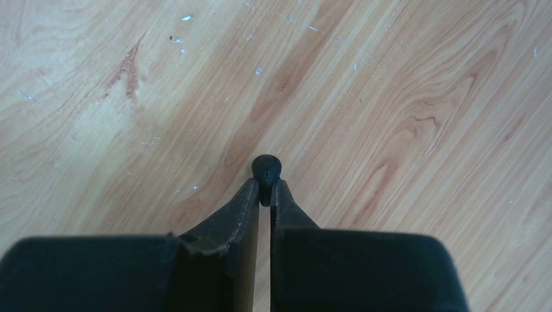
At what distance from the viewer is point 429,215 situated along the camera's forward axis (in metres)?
0.216

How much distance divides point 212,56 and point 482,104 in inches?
7.55

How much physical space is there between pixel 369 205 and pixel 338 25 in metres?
0.118

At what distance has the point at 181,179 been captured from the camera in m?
0.145

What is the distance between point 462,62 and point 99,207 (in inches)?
9.12

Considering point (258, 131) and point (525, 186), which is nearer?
point (258, 131)

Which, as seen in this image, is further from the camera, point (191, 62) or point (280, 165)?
point (280, 165)

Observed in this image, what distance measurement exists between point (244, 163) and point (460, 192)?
17.8cm

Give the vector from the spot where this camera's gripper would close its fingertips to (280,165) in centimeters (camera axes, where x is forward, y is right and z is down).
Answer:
(0.9, 1.0, -1.2)

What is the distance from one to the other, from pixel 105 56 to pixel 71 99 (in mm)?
24

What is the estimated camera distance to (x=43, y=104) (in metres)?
0.117

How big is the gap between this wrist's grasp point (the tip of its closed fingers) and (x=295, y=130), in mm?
37

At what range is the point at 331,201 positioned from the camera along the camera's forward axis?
0.181 meters

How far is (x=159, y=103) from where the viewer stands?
0.431ft

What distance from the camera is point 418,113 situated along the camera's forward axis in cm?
18.2

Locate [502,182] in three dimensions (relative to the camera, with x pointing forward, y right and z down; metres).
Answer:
(0.232, 0.193, 0.024)

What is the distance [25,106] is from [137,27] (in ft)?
0.185

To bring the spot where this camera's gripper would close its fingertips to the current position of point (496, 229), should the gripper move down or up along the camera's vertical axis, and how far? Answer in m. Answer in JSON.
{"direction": "down", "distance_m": 0.050}

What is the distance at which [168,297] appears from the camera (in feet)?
0.118

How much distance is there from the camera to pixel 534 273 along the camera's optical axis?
0.965 ft

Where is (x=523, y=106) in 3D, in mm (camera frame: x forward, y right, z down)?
(213, 193, -37)

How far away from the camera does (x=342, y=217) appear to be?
0.187 meters

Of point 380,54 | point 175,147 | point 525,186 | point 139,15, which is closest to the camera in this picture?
point 139,15

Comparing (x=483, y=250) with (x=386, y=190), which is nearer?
(x=386, y=190)

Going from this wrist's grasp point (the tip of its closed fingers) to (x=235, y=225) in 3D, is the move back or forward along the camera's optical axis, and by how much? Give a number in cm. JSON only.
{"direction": "back", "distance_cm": 6.2}

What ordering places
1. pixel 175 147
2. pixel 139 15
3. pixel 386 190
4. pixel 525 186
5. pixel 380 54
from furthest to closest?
1. pixel 525 186
2. pixel 386 190
3. pixel 380 54
4. pixel 175 147
5. pixel 139 15

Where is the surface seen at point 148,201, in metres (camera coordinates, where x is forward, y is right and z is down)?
(0.143, -0.064, 0.024)
